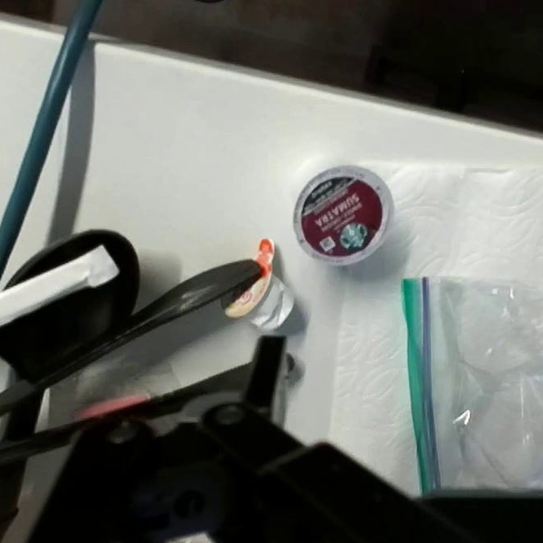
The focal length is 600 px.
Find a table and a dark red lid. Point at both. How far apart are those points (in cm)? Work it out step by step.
Table: pixel (174, 138), depth ≈ 29.4 cm
Dark red lid: pixel (343, 215), depth ≈ 29.4 cm
Offset across the image ≈ 9.2 cm
Depth offset = 29.4 - 29.4 = 0.0 cm
Straight-line distance = sqrt(offset across the image^2 + depth offset^2) = sqrt(9.2^2 + 0.0^2) = 9.2 cm
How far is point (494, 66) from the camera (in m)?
1.168
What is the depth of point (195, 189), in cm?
30.8
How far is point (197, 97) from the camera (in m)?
0.288
